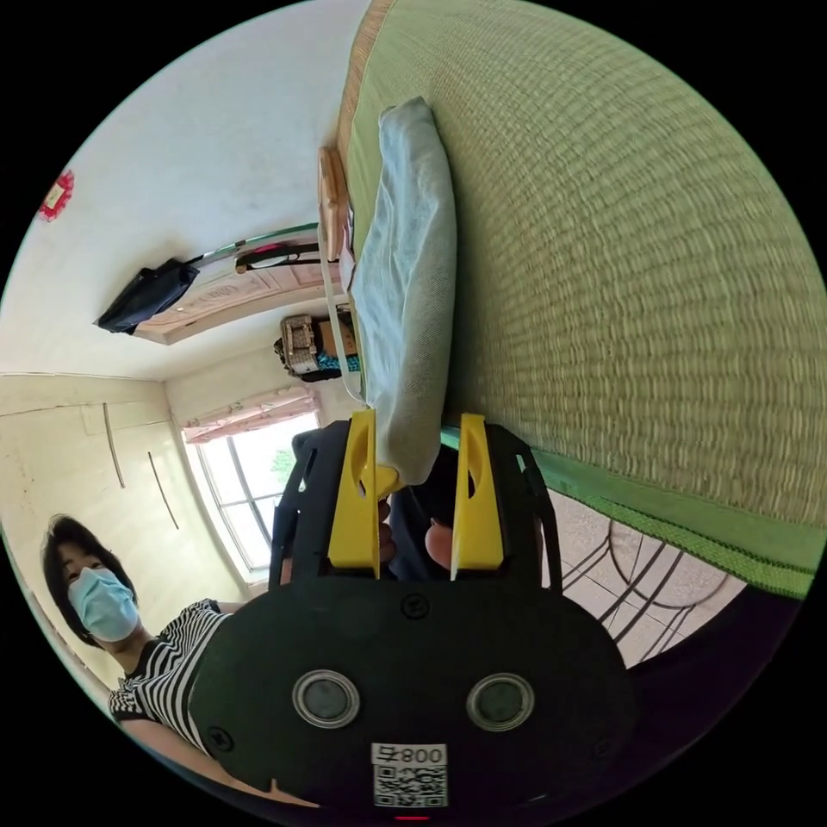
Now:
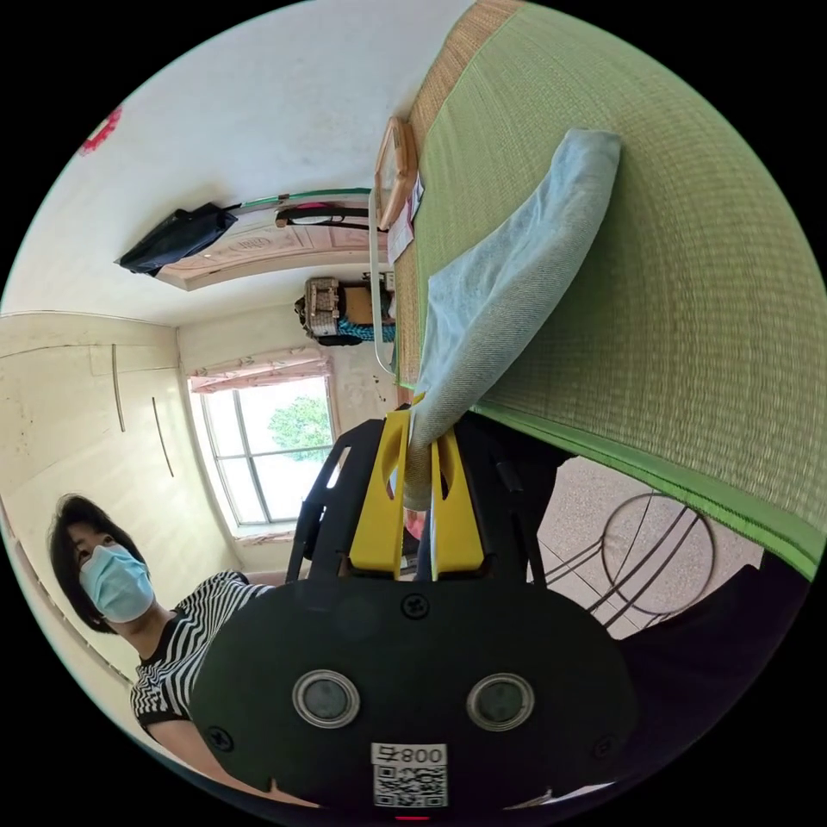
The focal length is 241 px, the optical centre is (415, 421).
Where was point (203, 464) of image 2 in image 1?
[207, 513]
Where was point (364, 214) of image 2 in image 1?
[316, 248]
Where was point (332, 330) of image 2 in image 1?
[313, 366]
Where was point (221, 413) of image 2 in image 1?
[218, 461]
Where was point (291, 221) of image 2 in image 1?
[250, 266]
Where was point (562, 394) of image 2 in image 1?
[471, 399]
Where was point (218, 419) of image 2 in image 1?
[216, 468]
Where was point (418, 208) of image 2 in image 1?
[352, 232]
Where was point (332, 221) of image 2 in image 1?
[290, 260]
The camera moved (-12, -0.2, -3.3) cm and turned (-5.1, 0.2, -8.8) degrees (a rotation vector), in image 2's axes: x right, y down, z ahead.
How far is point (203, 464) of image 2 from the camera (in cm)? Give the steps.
Same point in image 1: (207, 513)
Lens distortion: too large to triangulate
Depth by eye ≈ 305.8 cm
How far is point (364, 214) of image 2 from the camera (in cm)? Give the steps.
Same point in image 1: (316, 248)
Lens distortion: too large to triangulate
Depth by eye ≈ 108.5 cm
